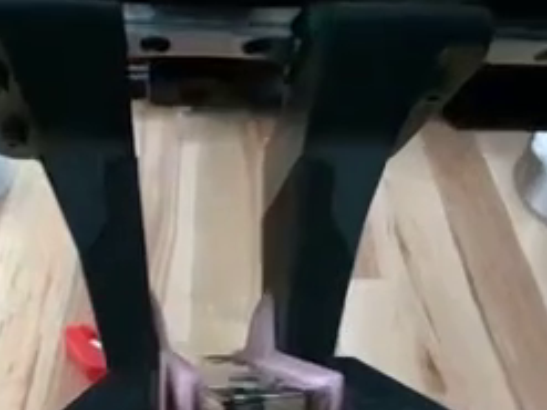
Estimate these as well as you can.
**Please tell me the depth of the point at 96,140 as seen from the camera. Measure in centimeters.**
Around 12.1 cm.

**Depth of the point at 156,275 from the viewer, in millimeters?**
Around 460 mm.

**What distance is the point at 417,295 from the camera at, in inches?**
Around 18.4 in.

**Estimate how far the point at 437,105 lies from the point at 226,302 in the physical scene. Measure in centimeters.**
Around 32.1 cm.

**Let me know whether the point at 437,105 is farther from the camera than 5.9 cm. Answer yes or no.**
Yes.

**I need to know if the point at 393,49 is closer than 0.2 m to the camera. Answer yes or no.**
Yes.

